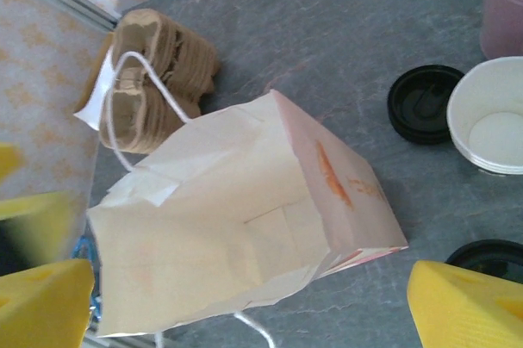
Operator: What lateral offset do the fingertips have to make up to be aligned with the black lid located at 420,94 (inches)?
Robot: 8.0 right
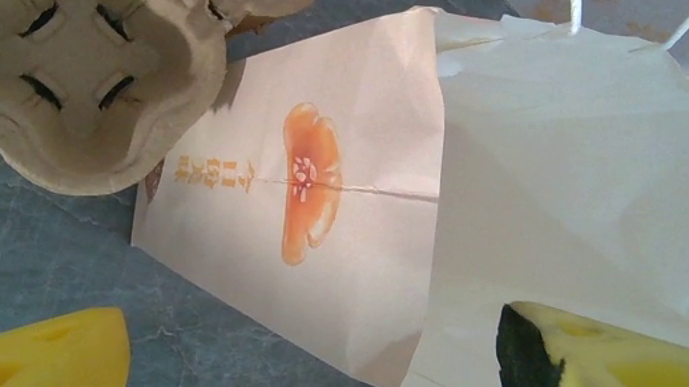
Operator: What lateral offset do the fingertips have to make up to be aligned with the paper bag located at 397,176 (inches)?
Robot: 1.0 right
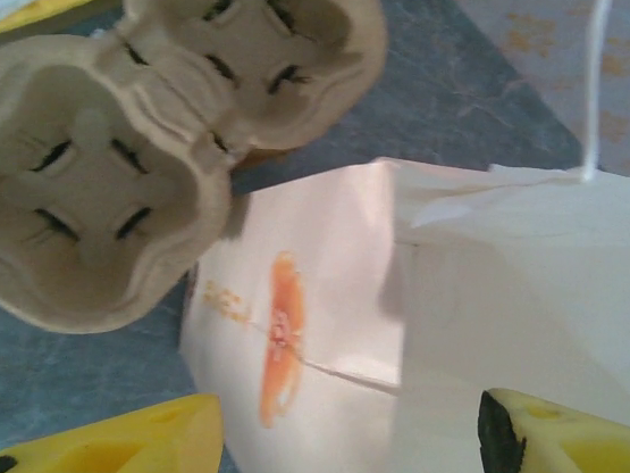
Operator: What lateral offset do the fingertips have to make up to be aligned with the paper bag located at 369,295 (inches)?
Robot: 0.2 right
